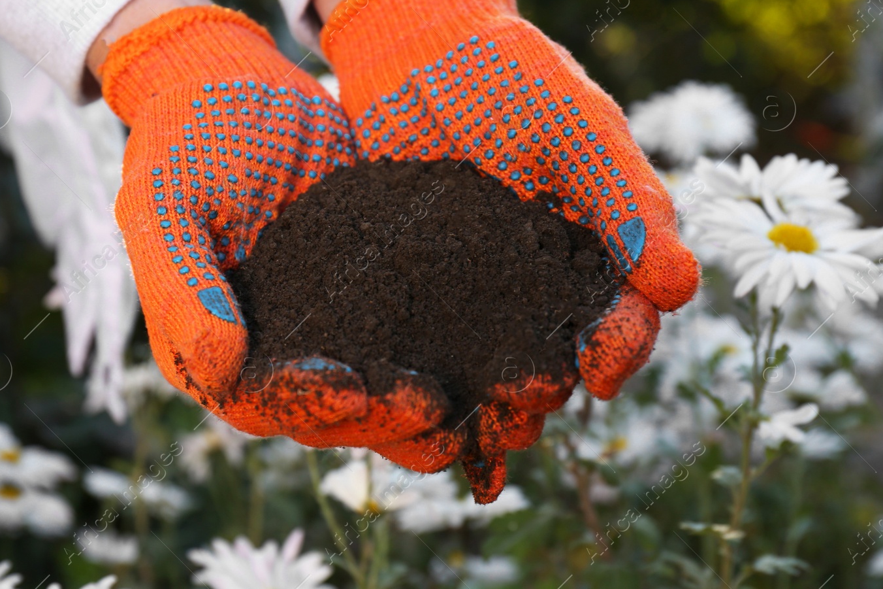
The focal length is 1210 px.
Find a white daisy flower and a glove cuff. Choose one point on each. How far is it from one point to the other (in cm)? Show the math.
White daisy flower: at (789, 252), depth ≈ 50.0 cm
Glove cuff: at (413, 19), depth ≈ 51.8 cm
Gap across the image ≈ 18.4 cm
Depth gap = 51.8 − 50.0 = 1.8 cm
Distance = √(gap across the image² + depth gap²) = √(18.4² + 1.8²) = 18.5 cm
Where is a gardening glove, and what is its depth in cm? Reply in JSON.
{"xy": [521, 136], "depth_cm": 48.3}
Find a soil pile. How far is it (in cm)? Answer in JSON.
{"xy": [423, 280], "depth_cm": 46.2}
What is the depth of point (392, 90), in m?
0.514
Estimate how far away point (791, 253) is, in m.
0.497
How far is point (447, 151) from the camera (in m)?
0.513
